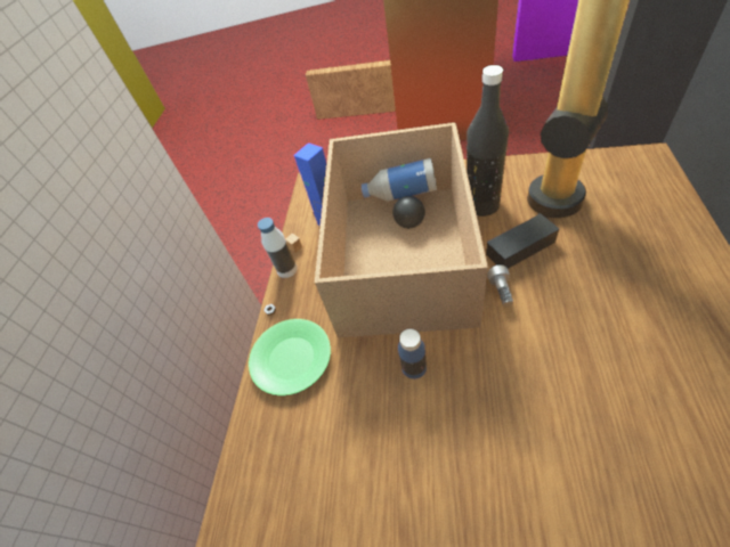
### Report the point-to-point distance between the bottle at pixel [412, 354] and the ball at pixel [408, 212]. Answer in centimetres. Answer in JSON.
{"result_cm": 33.5}

### Need the farther of the plate at pixel [289, 357] and the bottle at pixel [412, 354] from the camera. Answer in JSON.
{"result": "plate"}

### How far into the scene is the box at pixel [313, 176], counting from the camera (centimetres)? Answer in JSON.
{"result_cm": 83.5}

### Depth comparison between the surface at [368, 209] and the surface at [456, 481]: which is farther? Answer in JSON.
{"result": "surface at [368, 209]"}

### The surface at [233, 382] — depth (centimetres)? Answer in JSON.
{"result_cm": 141.7}

### How far away does the surface at [502, 266] sit from the point where this was shot (centimetres)? Answer in JSON.
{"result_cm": 77.4}

